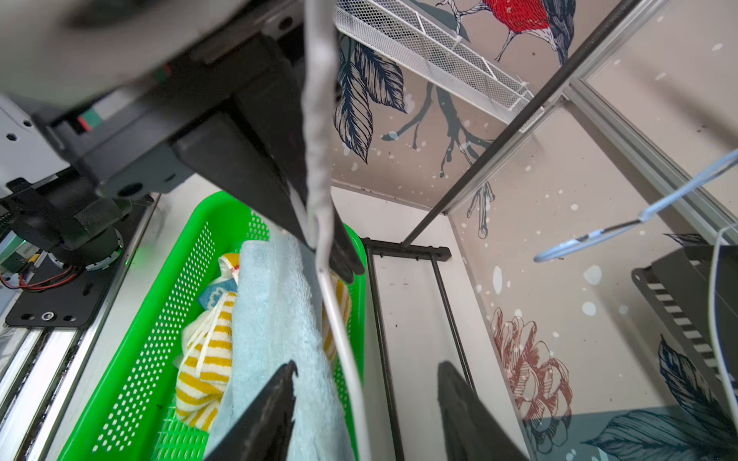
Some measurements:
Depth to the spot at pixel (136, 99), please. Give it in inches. 3.1 in
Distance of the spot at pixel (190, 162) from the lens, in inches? 3.3 in
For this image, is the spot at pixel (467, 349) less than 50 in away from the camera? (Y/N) Y
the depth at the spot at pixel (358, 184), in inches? 30.2 in
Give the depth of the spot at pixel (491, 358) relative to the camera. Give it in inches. 23.1 in
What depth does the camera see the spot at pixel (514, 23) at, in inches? 19.3 in
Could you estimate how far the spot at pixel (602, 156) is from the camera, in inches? 20.3 in
